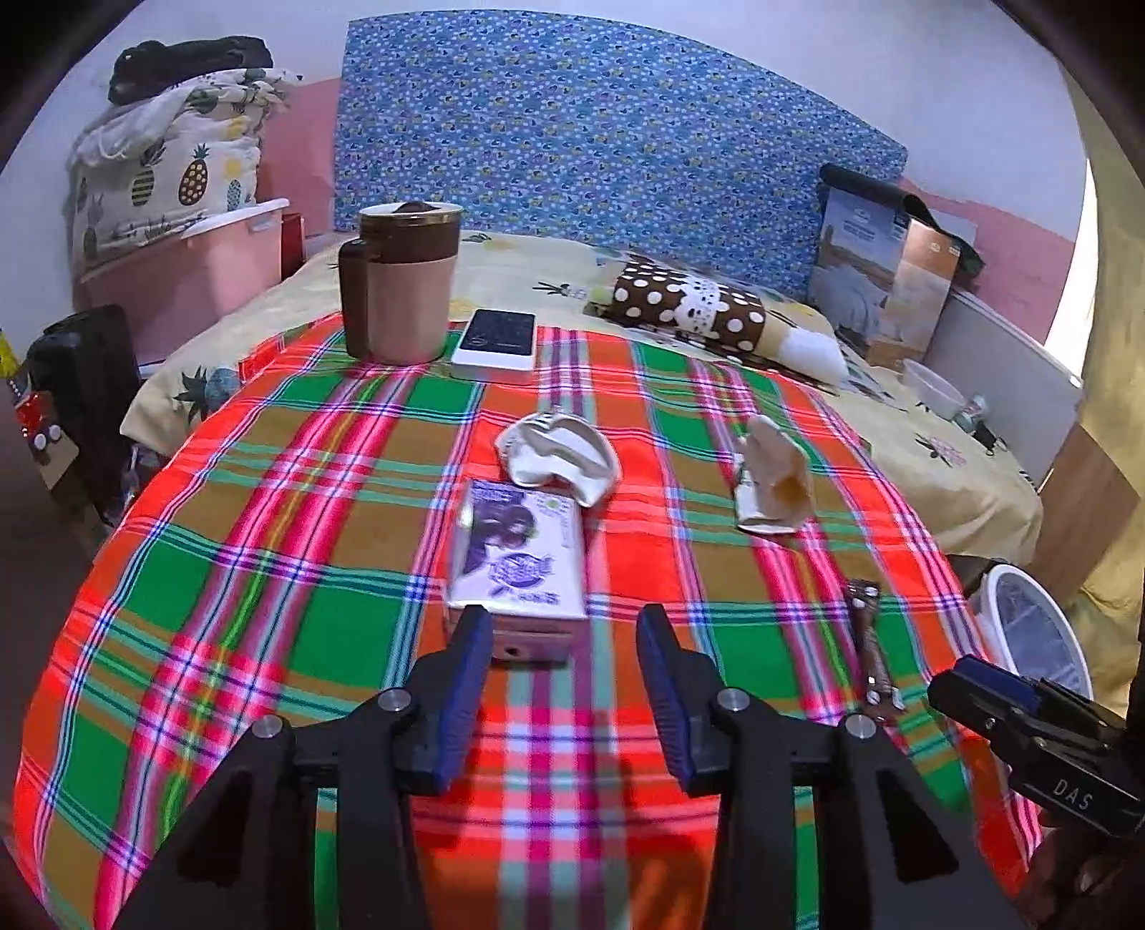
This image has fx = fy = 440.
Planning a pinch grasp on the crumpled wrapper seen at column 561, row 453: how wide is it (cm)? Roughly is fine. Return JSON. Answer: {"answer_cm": 3}
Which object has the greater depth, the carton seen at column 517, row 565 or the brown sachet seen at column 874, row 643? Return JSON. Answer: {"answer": "brown sachet"}
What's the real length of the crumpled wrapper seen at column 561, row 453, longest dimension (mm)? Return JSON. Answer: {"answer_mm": 57}
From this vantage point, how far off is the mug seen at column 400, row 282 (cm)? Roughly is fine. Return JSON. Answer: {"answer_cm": 29}
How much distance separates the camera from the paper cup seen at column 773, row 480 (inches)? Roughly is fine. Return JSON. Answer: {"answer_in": 10}
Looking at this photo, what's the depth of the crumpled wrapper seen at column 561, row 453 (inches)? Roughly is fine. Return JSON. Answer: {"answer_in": 8}
